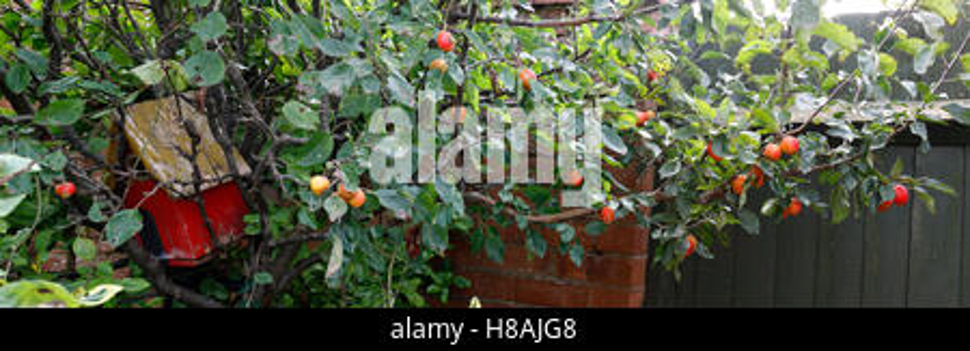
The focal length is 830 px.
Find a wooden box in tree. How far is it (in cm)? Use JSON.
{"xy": [182, 184], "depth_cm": 138.7}
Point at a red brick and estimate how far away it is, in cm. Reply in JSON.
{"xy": [550, 293], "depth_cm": 221.5}
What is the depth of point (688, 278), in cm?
222.0
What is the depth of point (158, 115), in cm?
143.4
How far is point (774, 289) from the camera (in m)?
2.103
